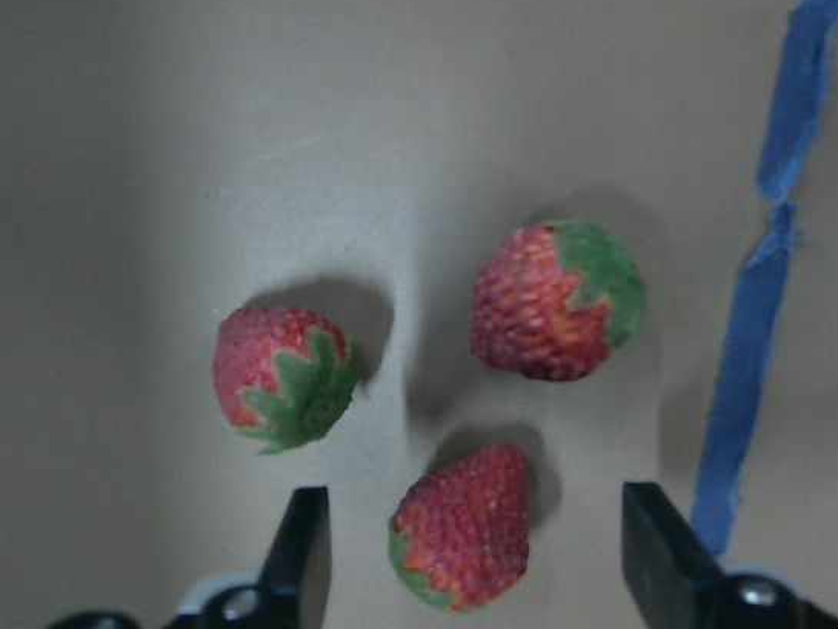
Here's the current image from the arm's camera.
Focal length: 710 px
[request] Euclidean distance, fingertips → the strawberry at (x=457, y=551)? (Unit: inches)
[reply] The strawberry at (x=457, y=551) is 0.4 inches away.
